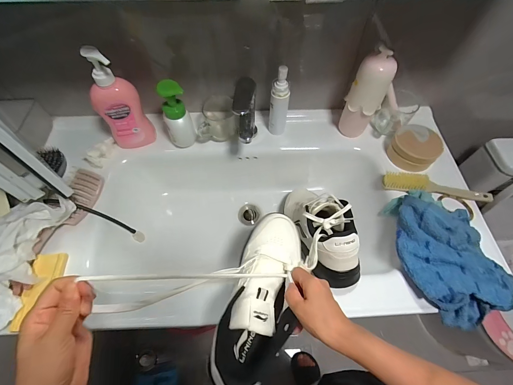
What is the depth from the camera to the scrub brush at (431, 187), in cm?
58.8
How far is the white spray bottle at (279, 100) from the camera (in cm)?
59.9
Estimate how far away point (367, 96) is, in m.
0.56
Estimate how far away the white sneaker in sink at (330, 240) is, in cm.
55.4
